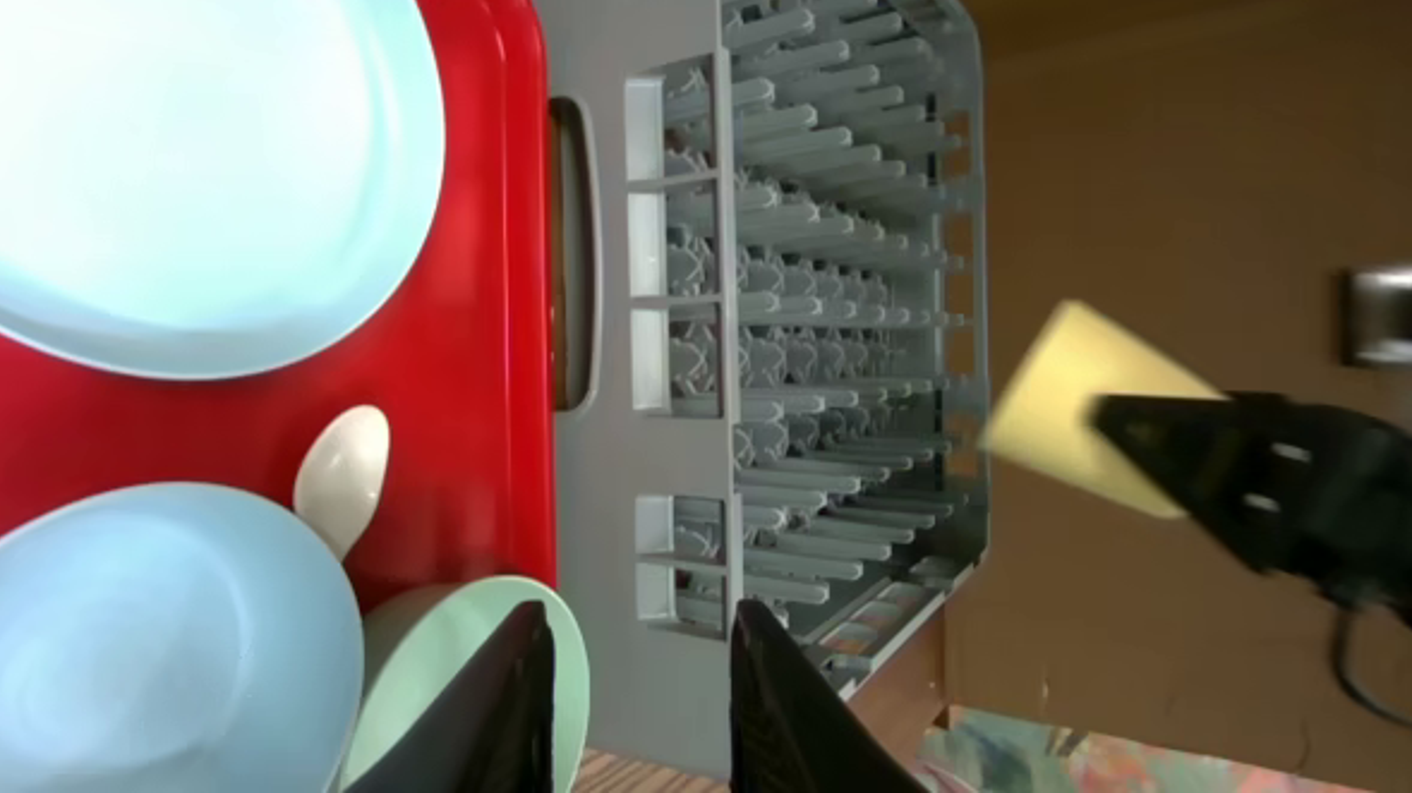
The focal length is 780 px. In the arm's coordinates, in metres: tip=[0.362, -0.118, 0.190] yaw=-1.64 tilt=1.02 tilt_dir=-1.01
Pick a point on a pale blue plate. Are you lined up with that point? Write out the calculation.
Pale blue plate: pixel (128, 660)
Where the gripper would land if lowered vertically: (99, 515)
Offset right in the image ≈ 0.017 m
Offset up in the image ≈ -0.046 m
Image right, in the arm's axes = (cos(yaw), sin(yaw)) = (cos(-1.64), sin(-1.64)) = (-0.069, -0.998)
Image up, in the arm's axes = (-sin(yaw), cos(yaw)) = (0.998, -0.069)
Move = offset right × image right + offset up × image up = 0.017 × (-0.069, -0.998) + (-0.046) × (0.998, -0.069) = (-0.047, -0.014) m
Target = tip + move = (0.362, -0.118) + (-0.047, -0.014) = (0.315, -0.132) m
Length of the move = √((-0.047)² + (-0.014)²) = 0.049 m
Lined up (within 0.02 m)? 0.049 ≥ 0.02, so no
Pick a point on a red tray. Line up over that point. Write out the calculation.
Red tray: pixel (20, 432)
Where the gripper would land if lowered vertically: (99, 515)
Offset right in the image ≈ -0.011 m
Offset up in the image ≈ 0.021 m
Image right, in the arm's axes = (cos(yaw), sin(yaw)) = (cos(-1.64), sin(-1.64)) = (-0.069, -0.998)
Image up, in the arm's axes = (-sin(yaw), cos(yaw)) = (0.998, -0.069)
Move = offset right × image right + offset up × image up = -0.011 × (-0.069, -0.998) + 0.021 × (0.998, -0.069) = (0.022, 0.010) m
Target = tip + move = (0.362, -0.118) + (0.022, 0.010) = (0.384, -0.108) m
Length of the move = √(0.022² + 0.010²) = 0.024 m
Lined up before moving (within 0.02 m)? 0.024 ≥ 0.02, so no
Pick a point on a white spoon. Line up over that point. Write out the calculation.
White spoon: pixel (341, 477)
Where the gripper would land if lowered vertically: (99, 515)
Offset right in the image ≈ 0.081 m
Offset up in the image ≈ 0.005 m
Image right, in the arm's axes = (cos(yaw), sin(yaw)) = (cos(-1.64), sin(-1.64)) = (-0.069, -0.998)
Image up, in the arm's axes = (-sin(yaw), cos(yaw)) = (0.998, -0.069)
Move = offset right × image right + offset up × image up = 0.081 × (-0.069, -0.998) + 0.005 × (0.998, -0.069) = (-0.001, -0.081) m
Target = tip + move = (0.362, -0.118) + (-0.001, -0.081) = (0.361, -0.199) m
Length of the move = √((-0.001)² + (-0.081)²) = 0.081 m
Lined up before moving (within 0.02 m)? 0.081 ≥ 0.02, so no
